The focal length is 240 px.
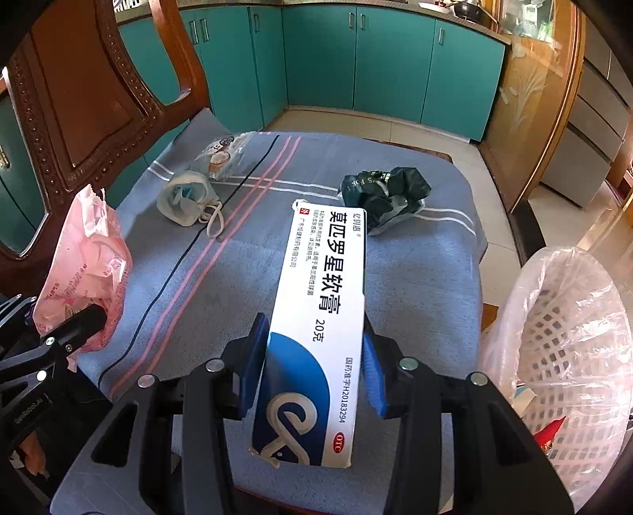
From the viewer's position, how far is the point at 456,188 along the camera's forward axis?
0.791 ft

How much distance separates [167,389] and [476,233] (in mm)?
268

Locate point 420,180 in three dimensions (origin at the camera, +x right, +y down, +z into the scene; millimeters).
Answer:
(90, -64, 186)

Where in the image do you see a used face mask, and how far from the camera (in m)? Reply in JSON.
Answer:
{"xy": [188, 200], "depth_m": 0.216}

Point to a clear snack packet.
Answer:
[224,155]

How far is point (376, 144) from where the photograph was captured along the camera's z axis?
0.949ft

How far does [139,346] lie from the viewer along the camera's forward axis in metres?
0.154

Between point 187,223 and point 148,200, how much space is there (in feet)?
0.353

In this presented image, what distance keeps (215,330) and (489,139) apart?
5.278 feet

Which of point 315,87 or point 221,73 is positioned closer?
point 221,73

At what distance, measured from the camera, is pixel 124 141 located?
0.206m

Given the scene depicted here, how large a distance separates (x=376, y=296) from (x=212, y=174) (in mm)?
199

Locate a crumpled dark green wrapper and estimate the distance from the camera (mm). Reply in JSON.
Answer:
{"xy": [384, 196], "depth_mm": 176}

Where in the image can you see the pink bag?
[85,262]

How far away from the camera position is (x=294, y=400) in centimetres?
8.4

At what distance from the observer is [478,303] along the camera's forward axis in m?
0.159

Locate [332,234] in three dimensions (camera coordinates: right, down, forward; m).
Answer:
(0.009, -0.011, 0.124)

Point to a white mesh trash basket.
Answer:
(570,341)

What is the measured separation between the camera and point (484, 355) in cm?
13.3

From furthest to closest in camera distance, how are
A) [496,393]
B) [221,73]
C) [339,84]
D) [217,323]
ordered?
[339,84], [221,73], [217,323], [496,393]

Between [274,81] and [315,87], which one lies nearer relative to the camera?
[274,81]

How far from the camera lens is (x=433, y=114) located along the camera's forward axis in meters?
1.149
